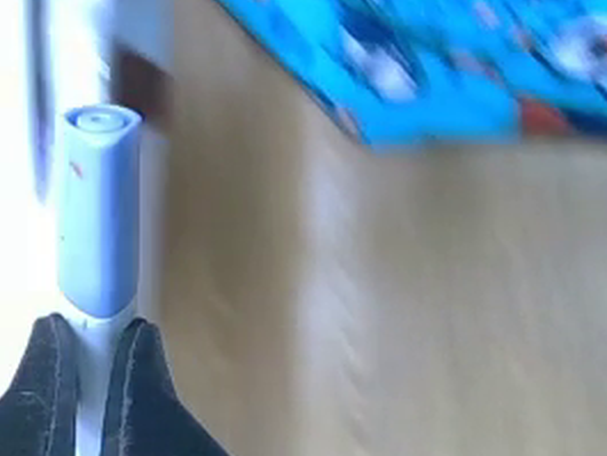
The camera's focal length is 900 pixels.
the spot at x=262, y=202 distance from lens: 20.0 inches
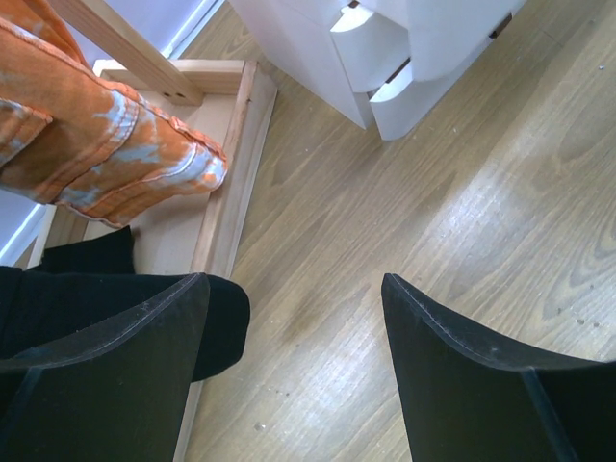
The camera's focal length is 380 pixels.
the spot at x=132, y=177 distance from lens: 11.9 inches
